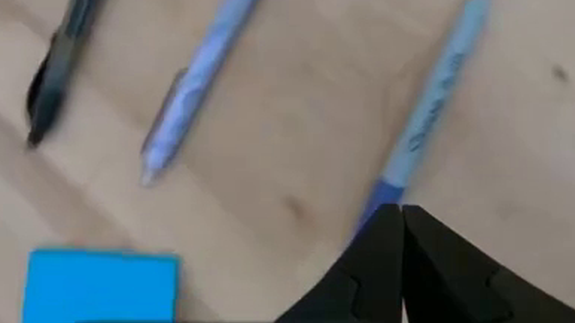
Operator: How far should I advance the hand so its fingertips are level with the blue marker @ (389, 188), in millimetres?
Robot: 93
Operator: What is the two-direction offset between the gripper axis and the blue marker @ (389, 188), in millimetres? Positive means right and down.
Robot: [6, 37]
